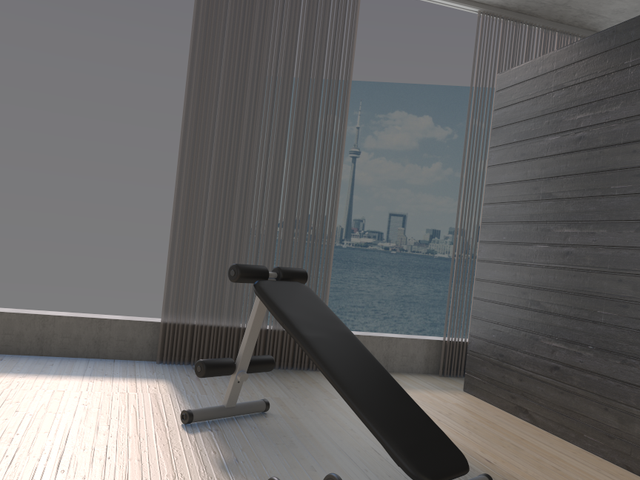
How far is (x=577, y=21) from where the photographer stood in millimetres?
4939

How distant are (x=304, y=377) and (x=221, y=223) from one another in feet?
3.79

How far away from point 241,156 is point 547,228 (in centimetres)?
200

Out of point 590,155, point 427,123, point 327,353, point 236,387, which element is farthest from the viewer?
point 427,123

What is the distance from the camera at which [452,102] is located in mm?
33340

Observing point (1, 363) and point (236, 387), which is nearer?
point (236, 387)

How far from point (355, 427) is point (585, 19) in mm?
3574

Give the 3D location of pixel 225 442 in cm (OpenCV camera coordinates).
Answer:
(-40, 85, 275)

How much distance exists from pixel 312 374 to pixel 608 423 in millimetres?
1975

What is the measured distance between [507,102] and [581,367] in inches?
71.4

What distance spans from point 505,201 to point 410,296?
2974 cm

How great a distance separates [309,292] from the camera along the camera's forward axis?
2.99 meters

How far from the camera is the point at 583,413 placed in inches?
127

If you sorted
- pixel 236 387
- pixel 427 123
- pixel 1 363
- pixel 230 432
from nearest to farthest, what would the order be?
1. pixel 230 432
2. pixel 236 387
3. pixel 1 363
4. pixel 427 123

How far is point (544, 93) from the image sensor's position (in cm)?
385

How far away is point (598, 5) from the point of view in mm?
4613

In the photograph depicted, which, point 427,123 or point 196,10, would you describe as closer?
point 196,10

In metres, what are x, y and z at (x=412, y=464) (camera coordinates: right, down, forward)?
(0.32, 0.77, 2.23)

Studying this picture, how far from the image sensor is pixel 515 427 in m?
3.52

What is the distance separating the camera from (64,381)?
11.7 feet

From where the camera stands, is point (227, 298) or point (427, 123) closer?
point (227, 298)

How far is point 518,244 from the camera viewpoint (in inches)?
155

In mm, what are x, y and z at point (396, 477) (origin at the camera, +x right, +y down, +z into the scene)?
(297, 922, 2523)
